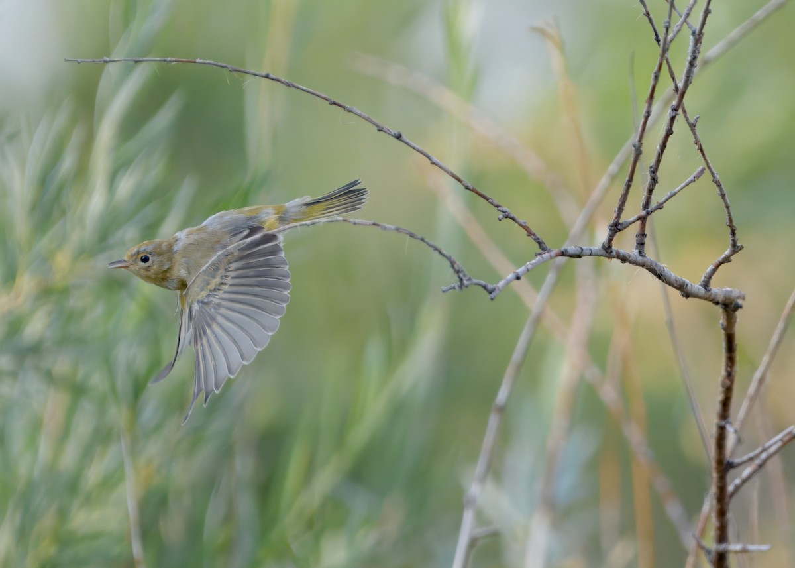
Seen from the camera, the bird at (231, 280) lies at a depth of 24.6 inches.
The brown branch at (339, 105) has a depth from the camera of 21.4 inches.
